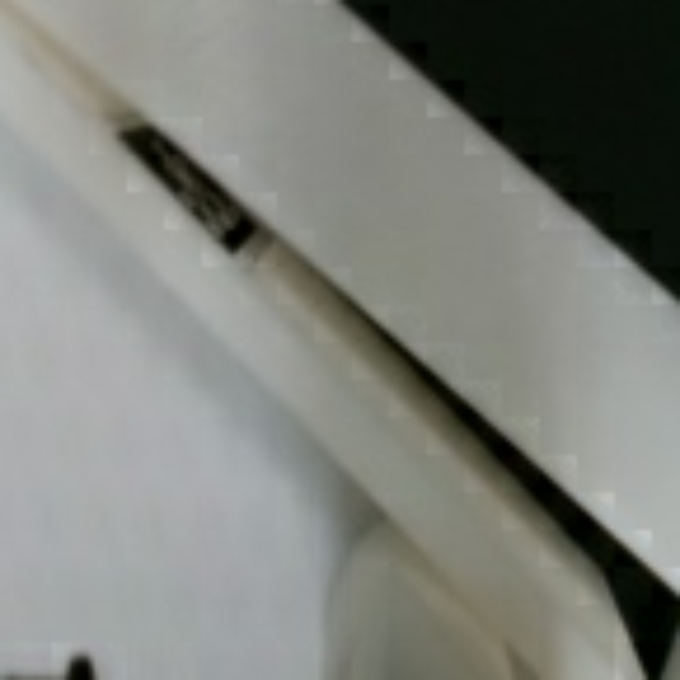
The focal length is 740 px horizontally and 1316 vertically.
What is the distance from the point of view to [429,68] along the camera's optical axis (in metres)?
0.125

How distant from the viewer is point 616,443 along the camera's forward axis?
104 millimetres

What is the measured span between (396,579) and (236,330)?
0.032 meters

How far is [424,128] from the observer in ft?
0.334

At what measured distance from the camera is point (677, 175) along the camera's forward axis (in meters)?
0.124

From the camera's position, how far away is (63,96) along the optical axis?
0.106 meters

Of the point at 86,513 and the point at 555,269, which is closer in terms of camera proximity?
the point at 555,269

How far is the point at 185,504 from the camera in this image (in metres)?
0.138

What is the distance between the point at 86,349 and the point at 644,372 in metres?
0.095

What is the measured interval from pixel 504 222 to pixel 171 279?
4.8 cm

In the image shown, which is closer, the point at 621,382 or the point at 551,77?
the point at 621,382

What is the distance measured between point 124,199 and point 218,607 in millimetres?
53

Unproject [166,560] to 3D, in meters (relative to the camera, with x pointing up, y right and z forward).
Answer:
(-0.023, -0.032, 0.140)

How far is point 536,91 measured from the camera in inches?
4.89

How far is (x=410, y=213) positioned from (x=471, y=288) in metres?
0.010

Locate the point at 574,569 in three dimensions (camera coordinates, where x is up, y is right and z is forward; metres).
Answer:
(-0.020, 0.036, 0.113)

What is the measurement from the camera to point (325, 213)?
105 mm

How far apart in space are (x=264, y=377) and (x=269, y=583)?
0.038m

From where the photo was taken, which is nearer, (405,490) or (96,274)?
(405,490)

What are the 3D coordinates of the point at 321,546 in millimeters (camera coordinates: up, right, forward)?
(-22, -3, 137)

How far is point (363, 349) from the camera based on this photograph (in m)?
0.109
